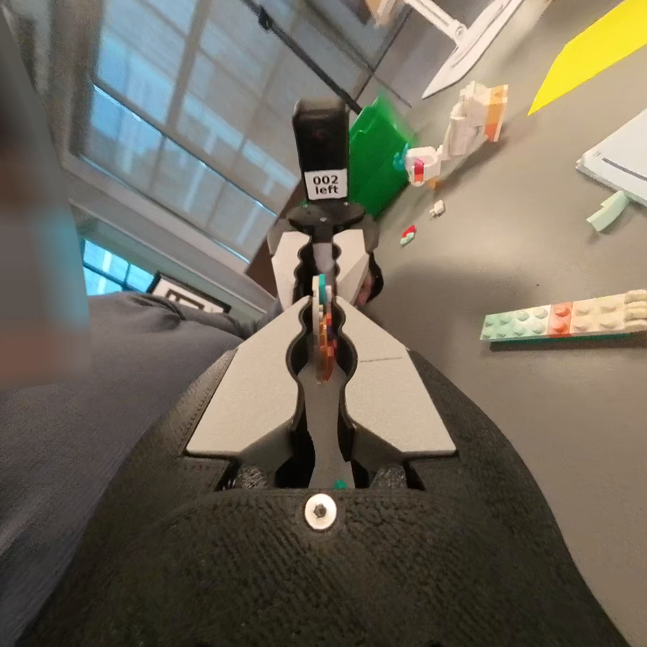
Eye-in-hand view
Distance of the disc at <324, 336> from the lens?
It's about 125 millimetres away.
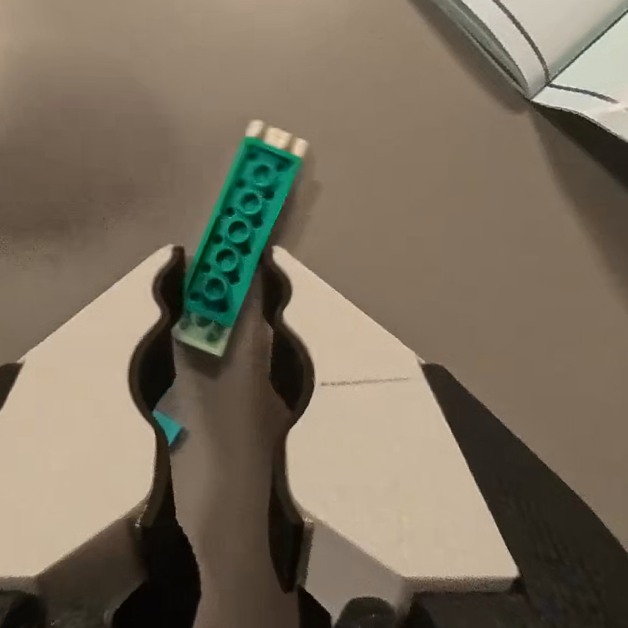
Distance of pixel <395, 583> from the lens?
It's about 66 millimetres away.
